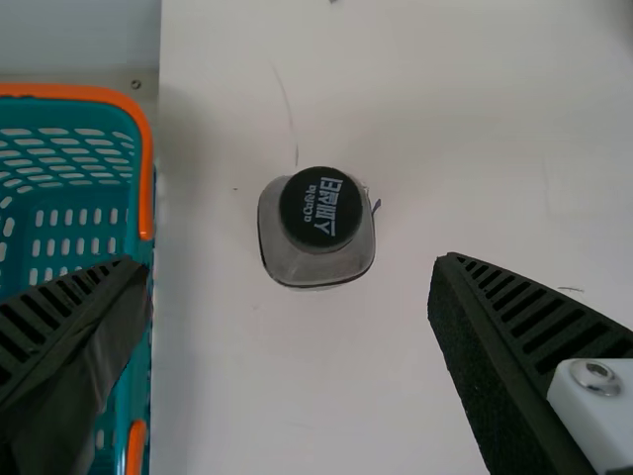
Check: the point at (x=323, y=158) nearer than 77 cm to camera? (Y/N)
Y
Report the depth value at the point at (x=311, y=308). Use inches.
13.1 in
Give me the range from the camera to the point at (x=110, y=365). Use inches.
3.5 in
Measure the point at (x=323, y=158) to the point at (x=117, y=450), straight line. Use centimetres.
27.2 cm
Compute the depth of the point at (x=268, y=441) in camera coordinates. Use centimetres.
31.1 cm
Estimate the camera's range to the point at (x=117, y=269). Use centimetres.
10.2 cm
